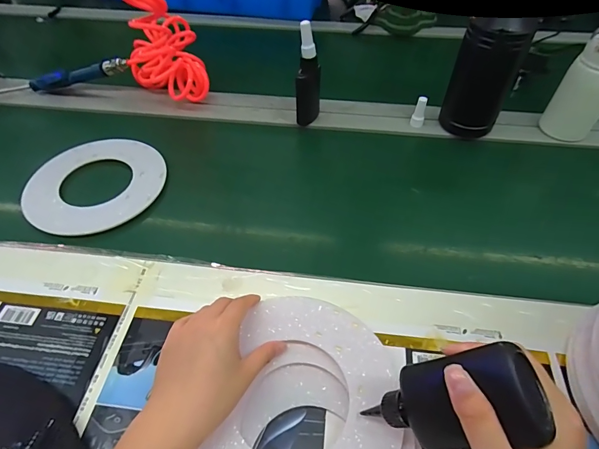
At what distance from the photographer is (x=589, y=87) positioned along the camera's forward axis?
0.562m

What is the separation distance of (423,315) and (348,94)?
2.825 ft

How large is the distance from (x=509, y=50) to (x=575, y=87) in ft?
0.434

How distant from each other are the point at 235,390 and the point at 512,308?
1.031 ft

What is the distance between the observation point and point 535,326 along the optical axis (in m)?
0.409

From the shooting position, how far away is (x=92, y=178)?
1.821 feet

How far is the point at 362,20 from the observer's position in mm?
920

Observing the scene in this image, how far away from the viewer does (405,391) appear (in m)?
0.274

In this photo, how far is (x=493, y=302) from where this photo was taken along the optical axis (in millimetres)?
421

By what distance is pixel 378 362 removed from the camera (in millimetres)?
361

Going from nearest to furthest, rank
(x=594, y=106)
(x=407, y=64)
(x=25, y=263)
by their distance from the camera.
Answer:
(x=25, y=263) → (x=594, y=106) → (x=407, y=64)

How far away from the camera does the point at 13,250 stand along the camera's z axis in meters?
0.458

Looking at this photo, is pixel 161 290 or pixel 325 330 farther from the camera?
pixel 161 290

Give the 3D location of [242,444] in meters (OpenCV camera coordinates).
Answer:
(-0.047, 0.180, 0.308)

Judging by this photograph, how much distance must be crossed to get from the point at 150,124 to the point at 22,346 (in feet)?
1.355

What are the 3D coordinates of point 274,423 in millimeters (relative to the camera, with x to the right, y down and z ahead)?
(-23, 183, 344)

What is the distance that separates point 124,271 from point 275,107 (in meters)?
0.390

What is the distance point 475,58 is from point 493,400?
1.689ft

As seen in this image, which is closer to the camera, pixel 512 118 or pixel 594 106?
pixel 594 106

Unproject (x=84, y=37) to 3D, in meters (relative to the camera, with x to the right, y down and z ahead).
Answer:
(-0.749, -0.652, 1.308)

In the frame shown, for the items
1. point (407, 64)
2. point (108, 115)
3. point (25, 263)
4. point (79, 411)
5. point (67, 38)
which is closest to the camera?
point (79, 411)

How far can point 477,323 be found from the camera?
41.1 cm
